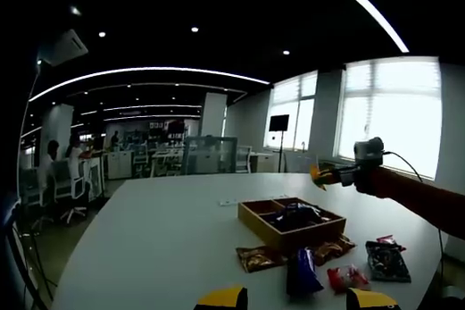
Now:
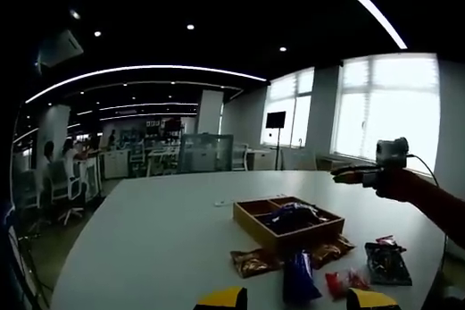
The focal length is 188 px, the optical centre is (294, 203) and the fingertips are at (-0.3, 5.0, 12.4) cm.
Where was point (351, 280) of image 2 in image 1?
[351, 275]
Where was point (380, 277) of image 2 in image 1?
[380, 273]
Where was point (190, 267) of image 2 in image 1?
[196, 263]
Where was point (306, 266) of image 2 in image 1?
[308, 262]
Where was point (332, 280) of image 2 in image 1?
[333, 275]
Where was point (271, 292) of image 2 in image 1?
[275, 287]
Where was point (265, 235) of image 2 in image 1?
[269, 233]
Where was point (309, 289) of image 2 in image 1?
[312, 283]
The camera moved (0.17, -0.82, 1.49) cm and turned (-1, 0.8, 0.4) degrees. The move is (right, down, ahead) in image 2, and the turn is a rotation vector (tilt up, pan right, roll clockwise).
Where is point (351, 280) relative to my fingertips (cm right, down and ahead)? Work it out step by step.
Same point in image 1: (351, 275)
Lens distortion: small
Without the rotation = (351, 275) rotated by (1, -0.8, -0.4) degrees = (348, 271)
Shift in y = 271 − 280 = -9 px, too small to triangulate
Depth ≈ 26.3 cm
Right of the camera ≈ 8.8 cm
Down from the camera ≈ 11.8 cm
From the fingertips = (right, down, depth) − fingertips = (8.8, 11.8, 26.3) − (-0.3, 5.0, 12.4) = (9.1, 6.8, 13.9) cm
Is that point where the fingertips would close? no
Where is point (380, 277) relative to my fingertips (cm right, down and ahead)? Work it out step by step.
Same point in image 1: (380, 273)
Lens distortion: too large to triangulate
Depth ≈ 28.9 cm
Right of the camera ≈ 15.3 cm
Down from the camera ≈ 13.1 cm
From the fingertips = (right, down, depth) − fingertips = (15.3, 13.1, 28.9) − (-0.3, 5.0, 12.4) = (15.6, 8.1, 16.5) cm
Is that point where the fingertips would close? no
